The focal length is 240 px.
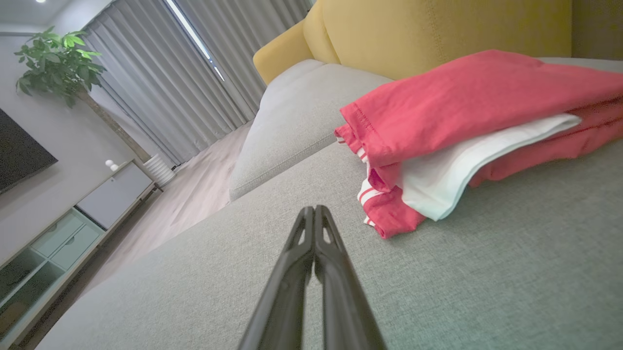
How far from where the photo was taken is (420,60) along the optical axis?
0.53 metres

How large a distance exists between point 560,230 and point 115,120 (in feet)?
13.52

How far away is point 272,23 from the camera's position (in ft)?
9.95

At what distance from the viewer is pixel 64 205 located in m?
2.11

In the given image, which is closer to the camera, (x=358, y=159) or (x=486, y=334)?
(x=486, y=334)

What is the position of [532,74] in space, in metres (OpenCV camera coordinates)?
(0.168, -0.092, 0.175)

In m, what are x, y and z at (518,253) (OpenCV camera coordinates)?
(0.124, 0.036, 0.141)

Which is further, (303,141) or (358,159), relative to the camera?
(303,141)

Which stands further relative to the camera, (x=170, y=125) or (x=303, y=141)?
(x=170, y=125)

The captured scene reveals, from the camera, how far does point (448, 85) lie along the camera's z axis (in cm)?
18.8

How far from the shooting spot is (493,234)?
0.16 meters

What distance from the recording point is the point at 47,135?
2.24 m

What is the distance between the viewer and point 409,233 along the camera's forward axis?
0.19 metres

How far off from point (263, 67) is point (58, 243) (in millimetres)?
2349

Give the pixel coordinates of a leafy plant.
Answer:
[59, 62]

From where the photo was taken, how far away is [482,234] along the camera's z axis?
15.9 centimetres

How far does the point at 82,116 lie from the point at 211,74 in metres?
1.60

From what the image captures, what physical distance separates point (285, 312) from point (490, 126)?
6.96 inches
